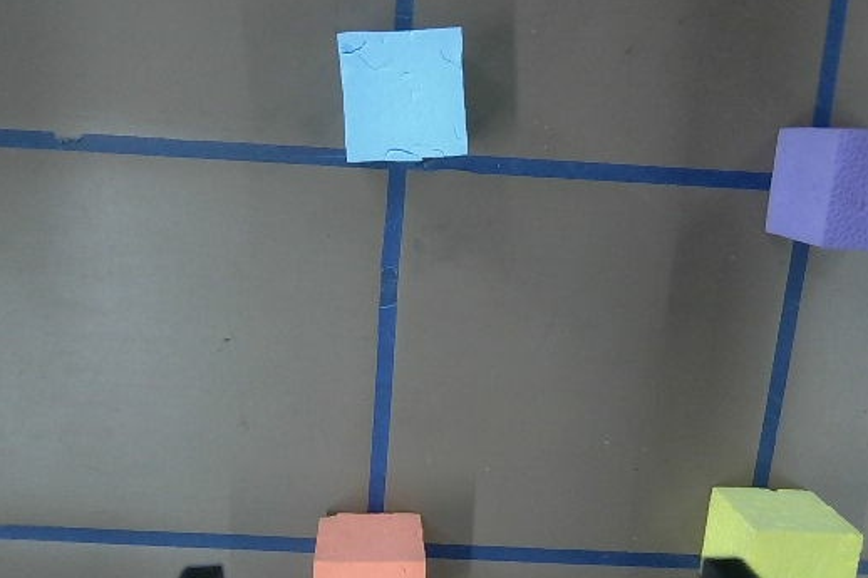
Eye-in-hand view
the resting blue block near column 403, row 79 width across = 0.06 m
